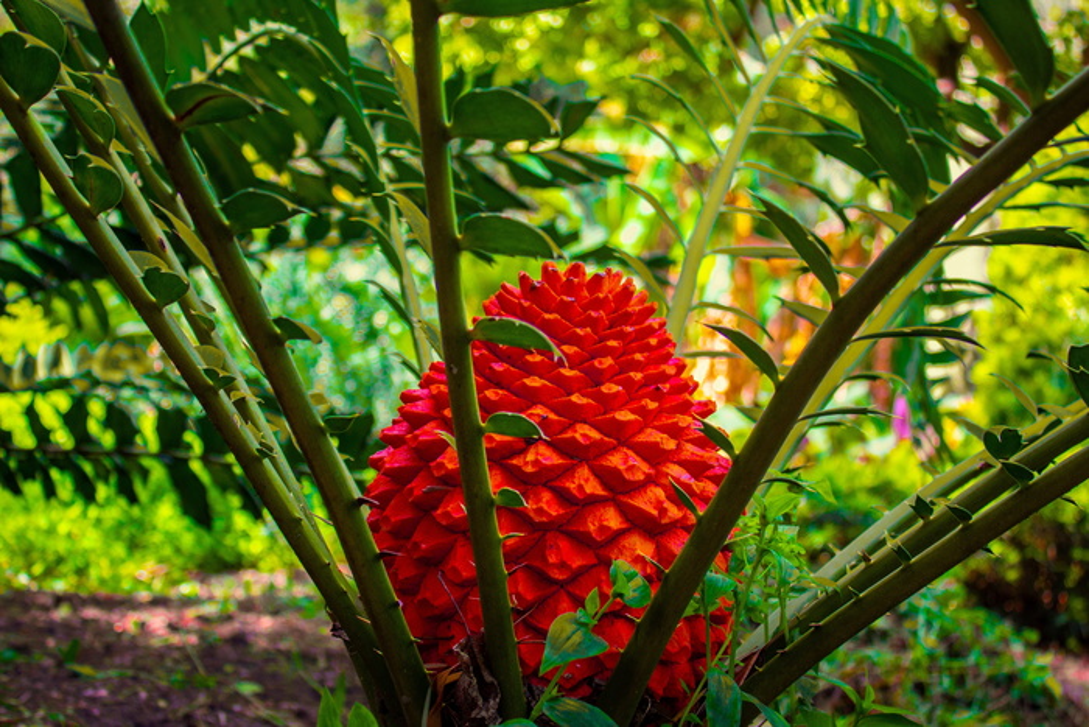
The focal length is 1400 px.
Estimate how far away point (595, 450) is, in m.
1.111
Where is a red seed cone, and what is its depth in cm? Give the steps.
Location: (557, 478)
Edges: (523, 671), (619, 276)
Size in the image = sqrt((619 - 523)**2 + (671 - 276)**2) = 406 px
Actual size ~ 32.6 cm
Depth = focal length * actual size / size in the image = 1400 * 32.6 / 406 = 112.4 cm
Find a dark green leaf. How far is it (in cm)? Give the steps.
Location: (884, 134)
Edges: (829, 61), (924, 201)
Size in the image = sqrt((924 - 829)**2 + (201 - 61)**2) = 169 px
Actual size ~ 11.6 cm
Depth = focal length * actual size / size in the image = 1400 * 11.6 / 169 = 96.1 cm
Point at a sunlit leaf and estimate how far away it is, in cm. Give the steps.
Location: (501, 117)
Edges: (453, 111), (556, 123)
Size in the image = sqrt((556 - 453)**2 + (123 - 111)**2) = 104 px
Actual size ~ 6.7 cm
Depth = focal length * actual size / size in the image = 1400 * 6.7 / 104 = 90.2 cm
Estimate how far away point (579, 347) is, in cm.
115.5
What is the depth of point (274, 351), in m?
0.980
